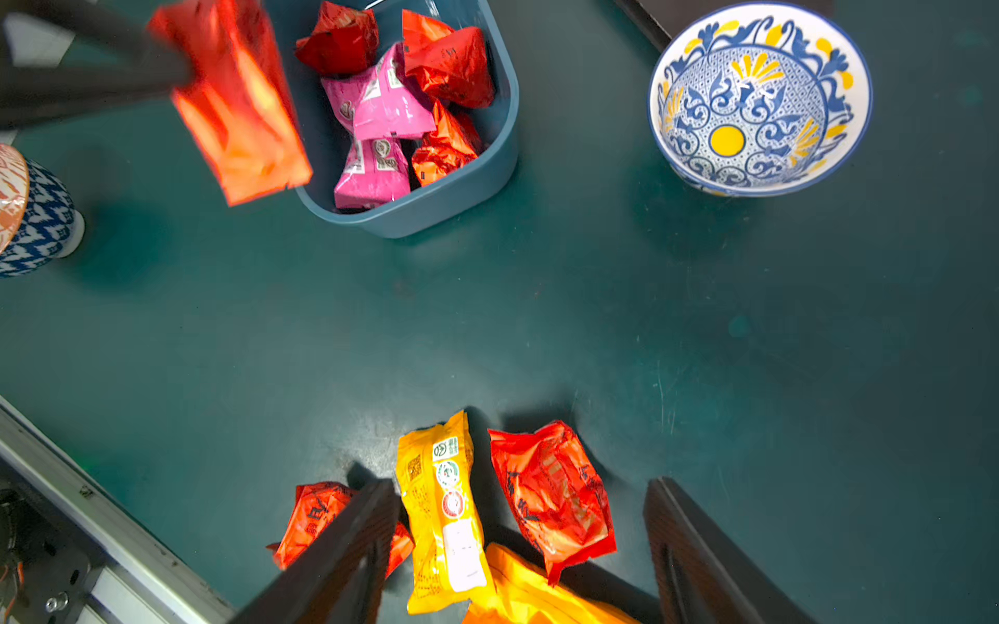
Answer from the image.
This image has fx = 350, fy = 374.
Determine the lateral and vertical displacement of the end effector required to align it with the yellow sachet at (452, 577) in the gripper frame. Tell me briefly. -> That's 1.4 inches to the left and 5.9 inches down.
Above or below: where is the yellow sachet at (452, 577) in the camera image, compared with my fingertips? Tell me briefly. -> The yellow sachet at (452, 577) appears below the fingertips in the camera image.
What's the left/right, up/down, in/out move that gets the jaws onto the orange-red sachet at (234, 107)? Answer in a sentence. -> It's 5.7 inches to the left, 3.7 inches up and 5.6 inches forward.
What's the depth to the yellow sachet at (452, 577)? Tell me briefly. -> The depth is 8.6 inches.
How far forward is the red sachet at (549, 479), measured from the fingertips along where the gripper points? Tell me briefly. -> The red sachet at (549, 479): 3.7 inches.
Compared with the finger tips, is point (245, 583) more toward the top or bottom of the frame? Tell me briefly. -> Point (245, 583) is nearer the bottom of the frame than the finger tips.
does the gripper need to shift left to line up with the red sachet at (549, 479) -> Nope.
